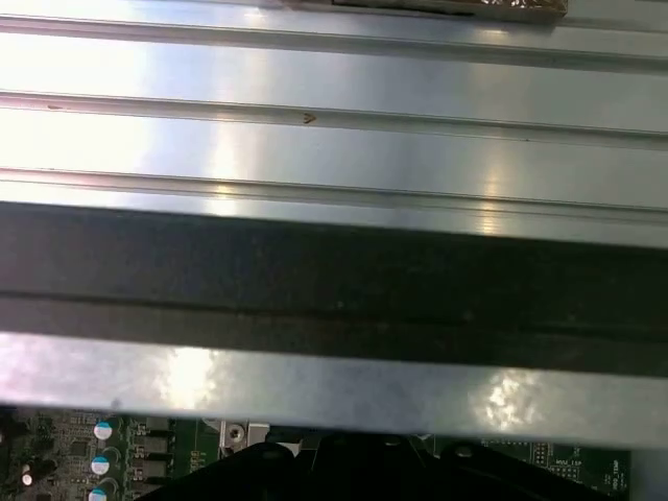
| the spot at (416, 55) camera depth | 21.5 cm. |
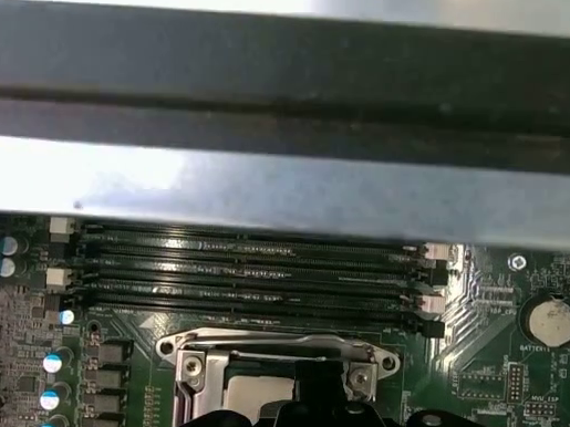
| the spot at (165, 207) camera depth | 3.9 cm. |
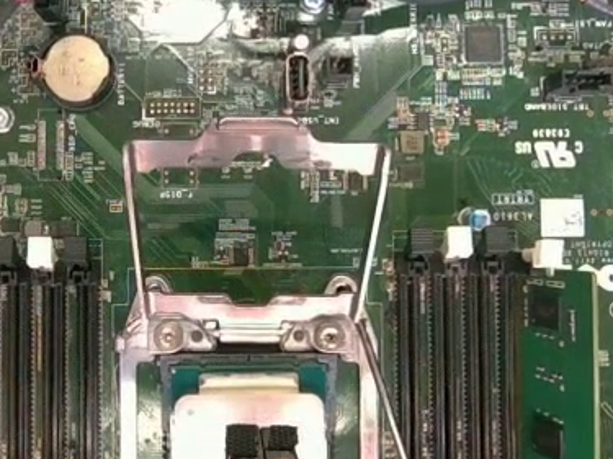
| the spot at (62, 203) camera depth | 18.6 cm. |
